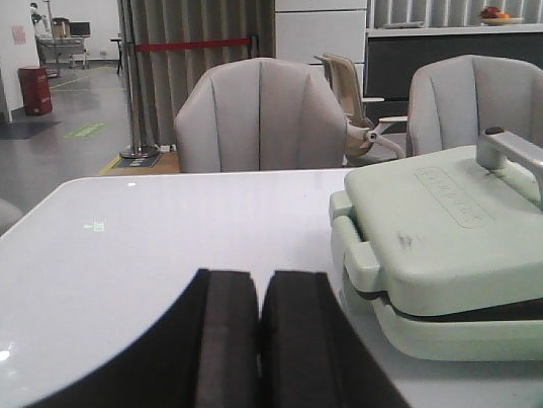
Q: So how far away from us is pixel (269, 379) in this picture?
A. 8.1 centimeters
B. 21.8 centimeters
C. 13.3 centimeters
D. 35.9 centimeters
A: A.
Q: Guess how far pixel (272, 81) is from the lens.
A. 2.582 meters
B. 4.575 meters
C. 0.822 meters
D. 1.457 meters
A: D.
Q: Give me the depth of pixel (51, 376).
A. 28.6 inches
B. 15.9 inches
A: B.
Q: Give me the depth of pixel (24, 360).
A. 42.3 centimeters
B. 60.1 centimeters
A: A.
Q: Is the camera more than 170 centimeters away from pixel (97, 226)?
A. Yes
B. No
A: B.
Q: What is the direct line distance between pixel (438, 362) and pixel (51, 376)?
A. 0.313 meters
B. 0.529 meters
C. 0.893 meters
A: A.
